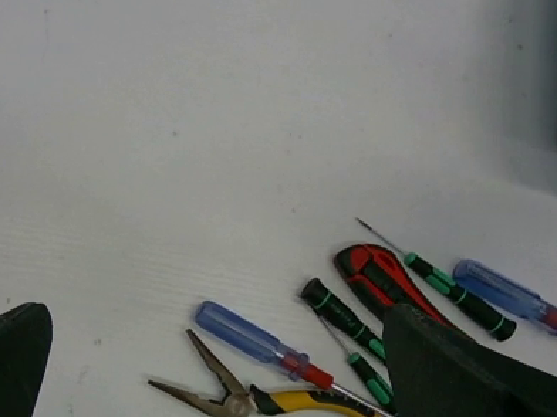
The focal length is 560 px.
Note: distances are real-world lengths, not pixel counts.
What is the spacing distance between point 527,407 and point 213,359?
0.955ft

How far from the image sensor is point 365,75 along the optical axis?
0.45 m

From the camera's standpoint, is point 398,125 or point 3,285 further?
point 398,125

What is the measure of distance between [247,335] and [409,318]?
0.24m

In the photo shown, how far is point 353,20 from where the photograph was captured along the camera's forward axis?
464 mm

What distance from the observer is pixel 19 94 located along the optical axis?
362 millimetres

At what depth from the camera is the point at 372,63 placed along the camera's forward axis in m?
0.46

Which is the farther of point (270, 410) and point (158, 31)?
point (158, 31)

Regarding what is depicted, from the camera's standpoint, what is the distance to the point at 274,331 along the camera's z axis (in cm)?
37.6

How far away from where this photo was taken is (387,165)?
439 mm

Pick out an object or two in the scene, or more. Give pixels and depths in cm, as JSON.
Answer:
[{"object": "knife", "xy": [384, 275], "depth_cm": 39.9}]

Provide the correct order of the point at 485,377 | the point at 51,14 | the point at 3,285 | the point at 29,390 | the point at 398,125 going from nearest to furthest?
the point at 485,377 < the point at 29,390 < the point at 3,285 < the point at 51,14 < the point at 398,125

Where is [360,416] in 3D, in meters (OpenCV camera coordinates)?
(0.055, 0.141, 0.370)

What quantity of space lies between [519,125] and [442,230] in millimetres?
127

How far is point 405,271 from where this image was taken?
16.20 inches

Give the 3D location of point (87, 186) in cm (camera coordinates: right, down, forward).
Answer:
(-12.6, -1.5, 36.1)

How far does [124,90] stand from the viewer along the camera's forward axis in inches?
15.22

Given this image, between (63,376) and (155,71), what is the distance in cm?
21.8
